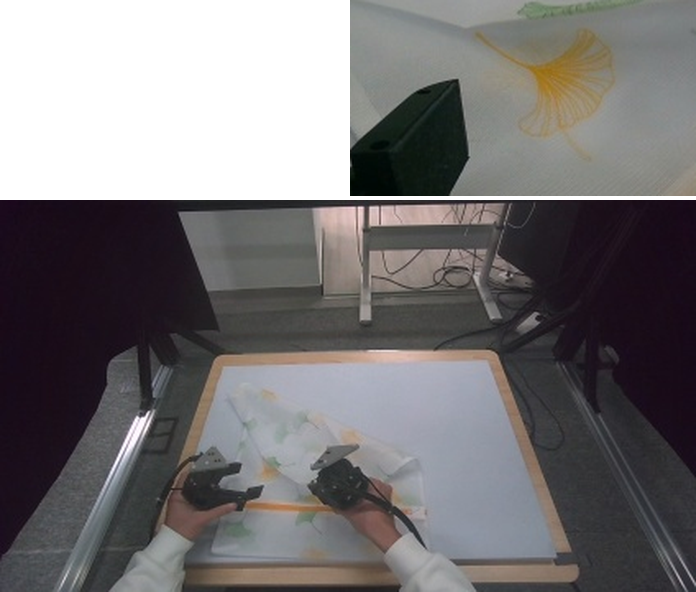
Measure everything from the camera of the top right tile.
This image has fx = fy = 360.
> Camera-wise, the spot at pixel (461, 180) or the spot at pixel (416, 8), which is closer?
the spot at pixel (461, 180)
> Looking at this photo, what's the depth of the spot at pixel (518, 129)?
about 137 mm
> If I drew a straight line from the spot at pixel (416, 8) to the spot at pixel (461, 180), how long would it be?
about 83 mm
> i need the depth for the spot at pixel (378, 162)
about 69 mm
